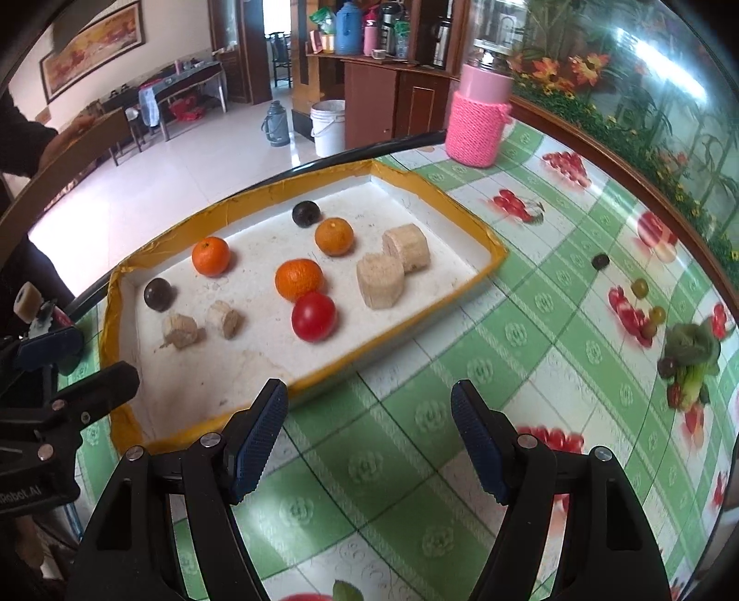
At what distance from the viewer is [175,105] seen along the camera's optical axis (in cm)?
235.8

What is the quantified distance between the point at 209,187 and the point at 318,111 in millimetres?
859

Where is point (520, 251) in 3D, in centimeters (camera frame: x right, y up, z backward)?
(15.4, 5.7, -25.2)

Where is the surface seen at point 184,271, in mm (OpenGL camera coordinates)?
(-168, 34, -222)

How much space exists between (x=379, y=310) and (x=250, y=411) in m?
0.132

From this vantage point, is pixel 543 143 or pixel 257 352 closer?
pixel 257 352

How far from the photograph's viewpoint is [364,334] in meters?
0.195

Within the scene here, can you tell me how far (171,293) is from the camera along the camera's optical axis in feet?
0.661

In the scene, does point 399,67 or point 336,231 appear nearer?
point 336,231

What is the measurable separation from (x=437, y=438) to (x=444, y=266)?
0.450 feet

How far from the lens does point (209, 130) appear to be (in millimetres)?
2201

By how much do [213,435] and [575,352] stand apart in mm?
255

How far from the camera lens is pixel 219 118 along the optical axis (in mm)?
2407

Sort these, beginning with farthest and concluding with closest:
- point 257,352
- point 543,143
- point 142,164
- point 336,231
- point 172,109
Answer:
point 172,109
point 142,164
point 543,143
point 336,231
point 257,352

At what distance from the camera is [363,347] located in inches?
5.47

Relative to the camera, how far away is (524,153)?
375 millimetres

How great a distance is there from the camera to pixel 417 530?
127 mm

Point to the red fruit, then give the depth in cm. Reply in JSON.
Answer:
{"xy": [313, 315], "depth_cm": 17.4}
